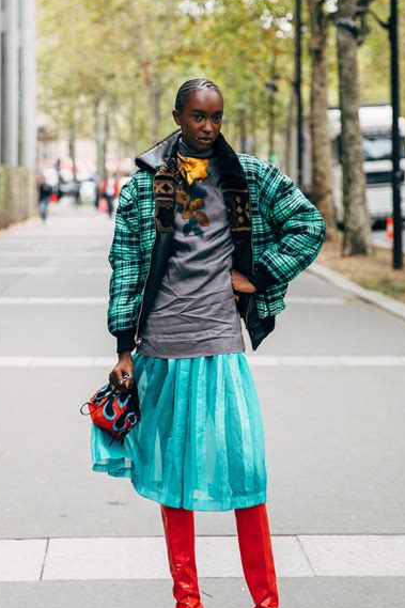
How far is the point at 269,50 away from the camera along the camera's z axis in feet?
133

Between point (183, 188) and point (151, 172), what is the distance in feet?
0.38

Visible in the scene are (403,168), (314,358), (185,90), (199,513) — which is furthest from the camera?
(403,168)

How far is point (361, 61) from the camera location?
70240 millimetres

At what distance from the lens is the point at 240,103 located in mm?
62431

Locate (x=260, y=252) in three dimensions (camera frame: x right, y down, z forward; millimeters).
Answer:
(178, -158, 4060)

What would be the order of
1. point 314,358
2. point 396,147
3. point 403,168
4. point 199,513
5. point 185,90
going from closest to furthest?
1. point 185,90
2. point 199,513
3. point 314,358
4. point 396,147
5. point 403,168

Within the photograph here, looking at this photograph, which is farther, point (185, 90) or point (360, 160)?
point (360, 160)

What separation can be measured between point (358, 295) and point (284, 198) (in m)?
13.3

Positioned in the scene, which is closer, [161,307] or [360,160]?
[161,307]

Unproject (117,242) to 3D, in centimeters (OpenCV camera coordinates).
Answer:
(-26, -19, 403)

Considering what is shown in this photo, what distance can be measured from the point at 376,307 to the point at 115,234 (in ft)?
39.5

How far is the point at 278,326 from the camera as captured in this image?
1346 cm

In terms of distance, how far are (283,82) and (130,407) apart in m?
56.0

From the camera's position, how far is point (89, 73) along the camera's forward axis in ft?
232

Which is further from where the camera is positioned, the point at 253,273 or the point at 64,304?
the point at 64,304

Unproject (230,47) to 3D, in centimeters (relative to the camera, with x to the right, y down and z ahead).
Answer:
(85, -788, 4048)

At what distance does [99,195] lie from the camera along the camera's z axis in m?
61.0

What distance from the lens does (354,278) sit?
64.6 ft

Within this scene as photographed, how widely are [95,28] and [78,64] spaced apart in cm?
822

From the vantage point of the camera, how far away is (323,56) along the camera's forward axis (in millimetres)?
30442

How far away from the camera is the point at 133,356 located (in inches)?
164

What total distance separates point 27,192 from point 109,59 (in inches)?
516
